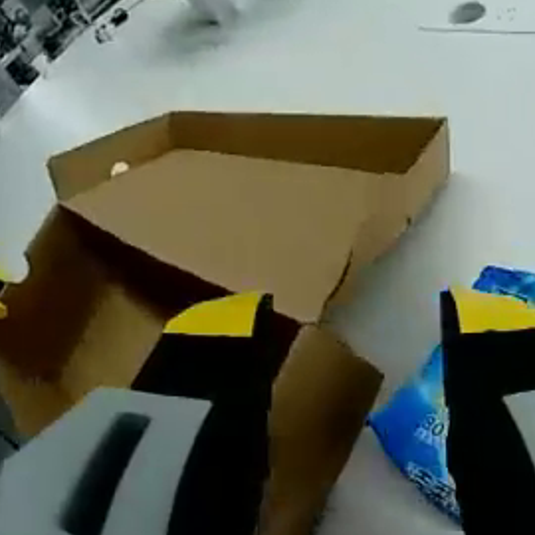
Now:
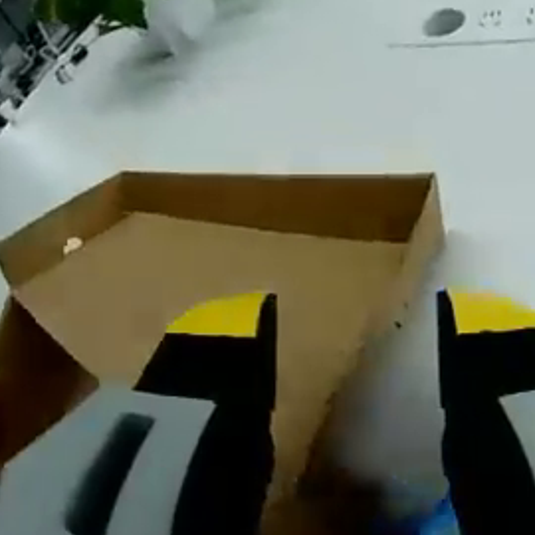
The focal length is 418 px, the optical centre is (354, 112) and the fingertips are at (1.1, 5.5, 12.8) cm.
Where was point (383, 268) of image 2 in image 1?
[390, 190]
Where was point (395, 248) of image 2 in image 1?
[402, 177]
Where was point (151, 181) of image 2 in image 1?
[198, 118]
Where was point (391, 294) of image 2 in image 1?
[396, 210]
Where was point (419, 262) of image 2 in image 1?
[425, 190]
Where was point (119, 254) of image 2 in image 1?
[164, 178]
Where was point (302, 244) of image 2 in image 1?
[322, 173]
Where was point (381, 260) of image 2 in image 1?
[389, 185]
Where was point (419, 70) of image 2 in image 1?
[442, 49]
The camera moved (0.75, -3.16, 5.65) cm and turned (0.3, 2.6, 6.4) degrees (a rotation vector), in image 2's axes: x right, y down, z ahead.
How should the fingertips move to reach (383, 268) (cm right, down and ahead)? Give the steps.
Same point in image 1: (390, 190)
Lens distortion: too large to triangulate
Depth ~ 21.2 cm
Right of the camera ~ 1.5 cm
Down from the camera ~ 8.4 cm
Offset = (right, down, depth) - fingertips = (1.5, 8.4, 21.2) - (1.1, 5.5, 12.8) = (0.4, 2.9, 8.4) cm
Between the fingers? no
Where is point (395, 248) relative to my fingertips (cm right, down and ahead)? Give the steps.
Same point in image 1: (402, 177)
Lens distortion: small
Without the rotation = (402, 177) rotated by (-0.3, -2.6, -6.4) degrees = (390, 174)
Disparity in y = 174 - 248 = -74 px
Pixels from centre = 174 - 112 = 62 px
Depth = (focal length * move down - pixels from centre * move ahead) / disparity = (418 * (-3.16) - 62 * 5.65) / (-74) = (-1320.88 - 350.3) / (-74) = -1671.18 / (-74) = 22.6 cm
Right of the camera ~ 2.3 cm
Down from the camera ~ 7.7 cm
Offset = (right, down, depth) - fingertips = (2.3, 7.7, 22.6) - (1.1, 5.5, 12.8) = (1.2, 2.2, 9.8) cm
Between the fingers? no
